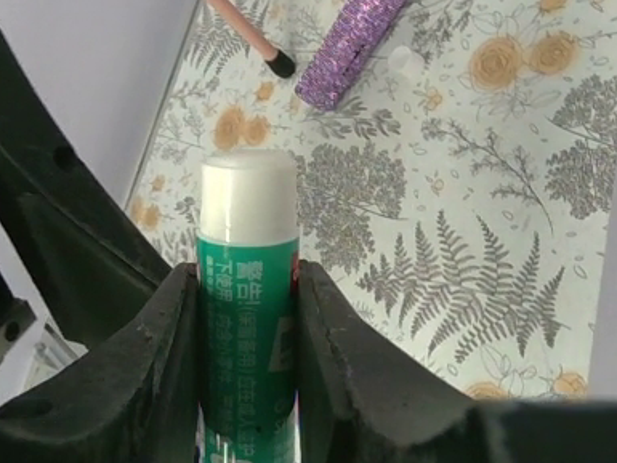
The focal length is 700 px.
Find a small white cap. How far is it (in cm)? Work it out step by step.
Location: (247, 213)
Opposite edges: (202, 197), (297, 197)
Apparent size = 297 − 202 = 95 px
True size ≈ 1.7 cm
Depth = focal length × true size / apparent size = 700 × 1.7 / 95 = 12.5 cm
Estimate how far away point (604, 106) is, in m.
0.424
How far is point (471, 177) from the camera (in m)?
0.480
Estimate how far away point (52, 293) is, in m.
0.200
